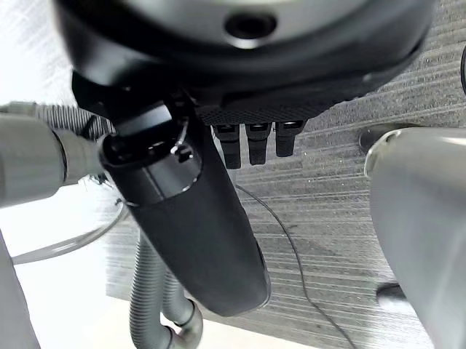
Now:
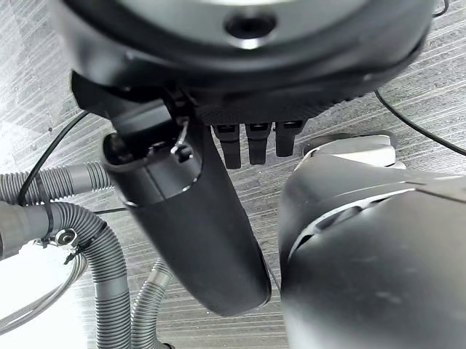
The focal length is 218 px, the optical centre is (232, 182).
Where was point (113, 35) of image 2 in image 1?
on the gripper
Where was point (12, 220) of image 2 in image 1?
[77, 150]
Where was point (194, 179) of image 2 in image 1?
on the gripper
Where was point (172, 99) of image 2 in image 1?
on the gripper
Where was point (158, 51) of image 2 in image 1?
on the gripper
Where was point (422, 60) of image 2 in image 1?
out of view
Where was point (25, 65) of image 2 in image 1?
hidden
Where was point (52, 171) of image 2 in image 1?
hidden
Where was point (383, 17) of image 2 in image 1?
on the gripper
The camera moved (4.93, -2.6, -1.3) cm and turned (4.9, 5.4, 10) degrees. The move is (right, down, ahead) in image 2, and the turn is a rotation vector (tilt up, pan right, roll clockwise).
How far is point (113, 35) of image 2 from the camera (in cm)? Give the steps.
Same point in image 1: it moves with the camera, so can't triangulate
Depth by eye ≈ 3.9 cm
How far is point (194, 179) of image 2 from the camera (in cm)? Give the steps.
Same point in image 1: it moves with the camera, so can't triangulate
Depth by eye ≈ 5.7 cm
